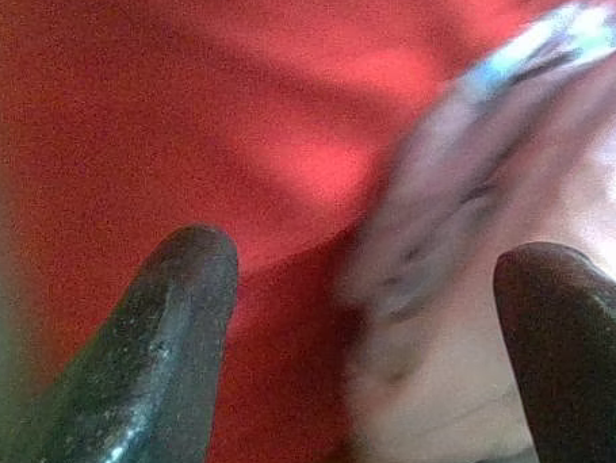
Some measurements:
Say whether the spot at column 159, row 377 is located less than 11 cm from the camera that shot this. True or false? true
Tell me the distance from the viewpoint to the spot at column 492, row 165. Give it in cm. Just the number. 33.0
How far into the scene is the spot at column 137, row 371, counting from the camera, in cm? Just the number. 6.2
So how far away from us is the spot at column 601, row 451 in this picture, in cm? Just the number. 6.6
